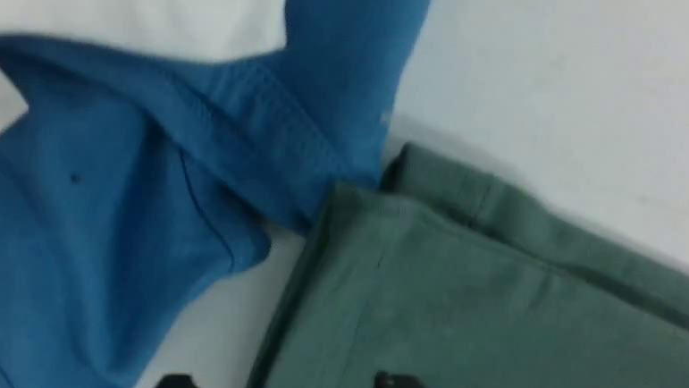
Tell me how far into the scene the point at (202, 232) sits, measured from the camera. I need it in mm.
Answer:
Maybe 173 mm.
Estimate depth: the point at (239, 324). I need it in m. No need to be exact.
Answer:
0.19 m or so.
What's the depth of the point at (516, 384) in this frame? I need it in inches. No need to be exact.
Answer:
8 in.
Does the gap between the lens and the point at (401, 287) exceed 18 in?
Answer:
nope
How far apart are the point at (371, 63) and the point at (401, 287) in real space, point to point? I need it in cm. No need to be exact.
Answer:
My estimate is 6 cm.
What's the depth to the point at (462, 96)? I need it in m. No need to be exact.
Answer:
About 0.20 m.
